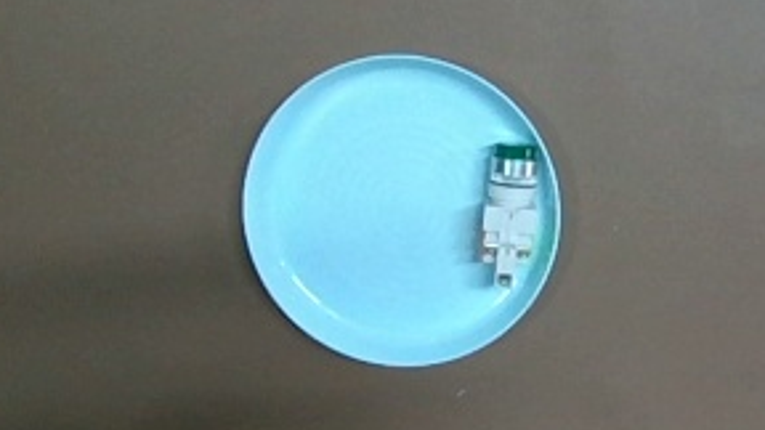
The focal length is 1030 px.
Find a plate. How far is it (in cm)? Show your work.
Position in the image: (365, 179)
Endpoints: (243, 211), (559, 211)
Apparent size = 559 - 243 = 316 px
True size ~ 18.6 cm
Depth = focal length * true size / apparent size = 1030 * 18.6 / 316 = 60.6 cm
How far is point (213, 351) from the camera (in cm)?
63.6
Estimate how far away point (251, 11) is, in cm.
59.0
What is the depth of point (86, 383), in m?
0.641
